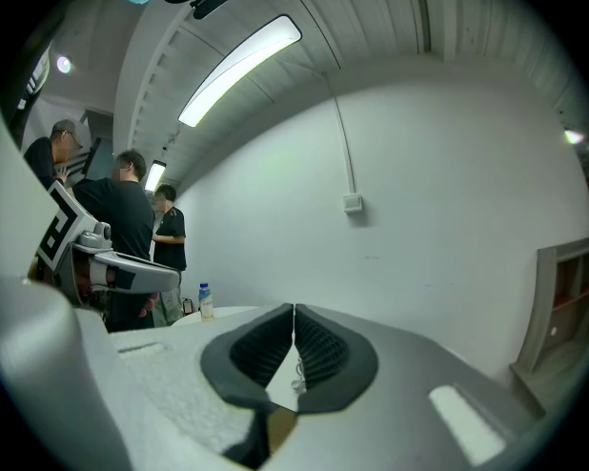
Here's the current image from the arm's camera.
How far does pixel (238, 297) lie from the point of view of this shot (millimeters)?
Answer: Approximately 1167 millimeters
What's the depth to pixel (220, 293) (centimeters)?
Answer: Approximately 133.2 centimeters
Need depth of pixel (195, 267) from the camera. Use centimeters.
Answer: Approximately 171.5 centimeters
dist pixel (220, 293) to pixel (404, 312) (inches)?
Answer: Approximately 59.9 inches
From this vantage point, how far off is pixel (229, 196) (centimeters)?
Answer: Approximately 137.6 centimeters
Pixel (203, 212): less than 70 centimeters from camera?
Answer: No
